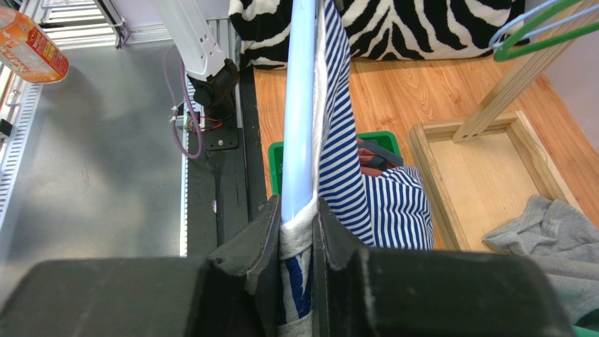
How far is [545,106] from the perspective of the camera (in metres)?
0.691

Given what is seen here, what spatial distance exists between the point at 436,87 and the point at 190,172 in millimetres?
598

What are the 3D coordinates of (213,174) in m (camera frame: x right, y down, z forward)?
(-0.169, 0.015, 0.617)

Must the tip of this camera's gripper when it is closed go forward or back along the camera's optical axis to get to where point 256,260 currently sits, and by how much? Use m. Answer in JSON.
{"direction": "back", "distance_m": 0.077}

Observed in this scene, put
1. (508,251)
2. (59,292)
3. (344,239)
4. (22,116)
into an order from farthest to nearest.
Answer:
(22,116), (508,251), (344,239), (59,292)

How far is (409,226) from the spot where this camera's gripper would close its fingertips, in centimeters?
33.0

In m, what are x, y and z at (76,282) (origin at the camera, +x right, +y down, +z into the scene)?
(-0.024, 0.013, 0.032)

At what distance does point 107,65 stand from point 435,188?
2.667ft

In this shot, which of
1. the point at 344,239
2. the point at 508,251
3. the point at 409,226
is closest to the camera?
the point at 344,239

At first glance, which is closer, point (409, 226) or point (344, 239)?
point (344, 239)

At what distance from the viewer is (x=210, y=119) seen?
0.654m

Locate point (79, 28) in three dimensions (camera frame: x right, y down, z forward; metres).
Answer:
(-0.588, -0.377, 0.811)

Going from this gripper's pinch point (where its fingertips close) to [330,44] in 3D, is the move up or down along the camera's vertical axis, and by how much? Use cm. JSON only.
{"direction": "up", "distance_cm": 8.0}

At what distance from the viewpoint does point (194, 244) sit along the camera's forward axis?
0.554 m

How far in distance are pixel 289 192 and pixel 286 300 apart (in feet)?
0.134

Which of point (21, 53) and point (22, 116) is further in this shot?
point (22, 116)

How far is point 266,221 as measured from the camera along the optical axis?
106 mm

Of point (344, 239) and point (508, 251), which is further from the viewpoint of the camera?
point (508, 251)

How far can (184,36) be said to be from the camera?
1.532ft

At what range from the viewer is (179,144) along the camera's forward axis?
63.5 cm

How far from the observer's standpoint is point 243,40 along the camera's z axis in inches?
26.19

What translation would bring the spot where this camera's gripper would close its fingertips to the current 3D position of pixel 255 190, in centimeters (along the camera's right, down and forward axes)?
(-8.0, 2.9, 46.4)

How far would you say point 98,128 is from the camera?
2.196 feet

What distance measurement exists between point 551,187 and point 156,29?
38.51 inches

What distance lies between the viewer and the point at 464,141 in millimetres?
640

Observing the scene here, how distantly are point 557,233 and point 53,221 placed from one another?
36.38 inches

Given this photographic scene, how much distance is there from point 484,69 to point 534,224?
0.404 metres
